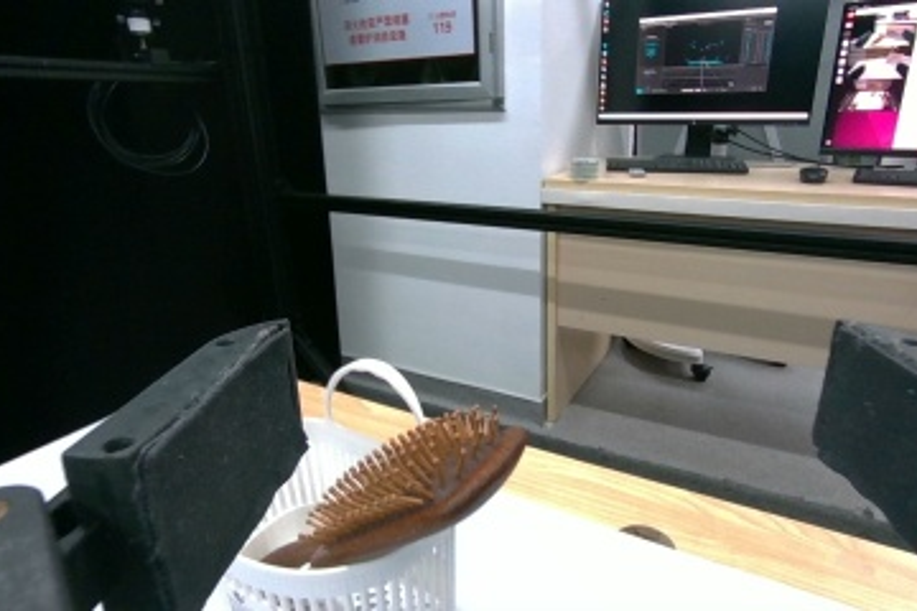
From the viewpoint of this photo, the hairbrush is twenty-five centimetres away.
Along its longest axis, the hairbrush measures fourteen centimetres.
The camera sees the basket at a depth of twenty-nine centimetres.
